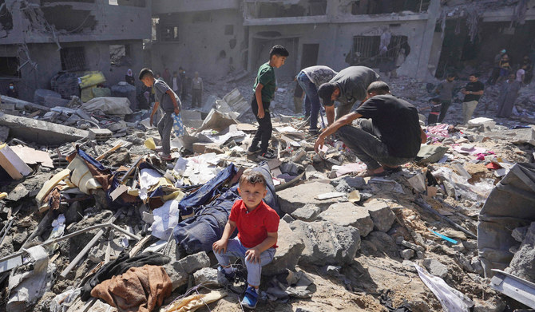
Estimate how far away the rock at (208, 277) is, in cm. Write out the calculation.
Endpoints: (192, 276), (223, 277)
Actual span ≈ 23.2 cm
Span in pixels = √((223 - 192)² + (277 - 276)²) = 31 px
Focal length ≈ 320 px
Distance = focal length · actual span / span in pixels = 320 · 23.2 / 31 = 239.5 cm
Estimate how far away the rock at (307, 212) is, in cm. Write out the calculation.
Endpoints: (295, 219), (319, 207)
Actual span ≈ 28.9 cm
Span in pixels = √((319 - 295)² + (219 - 207)²) = 27 px
Distance = focal length · actual span / span in pixels = 320 · 28.9 / 27 = 342.5 cm
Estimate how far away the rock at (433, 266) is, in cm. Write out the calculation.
Endpoints: (423, 259), (446, 275)
Actual span ≈ 25.6 cm
Span in pixels = √((446 - 423)² + (275 - 259)²) = 28 px
Distance = focal length · actual span / span in pixels = 320 · 25.6 / 28 = 292.6 cm
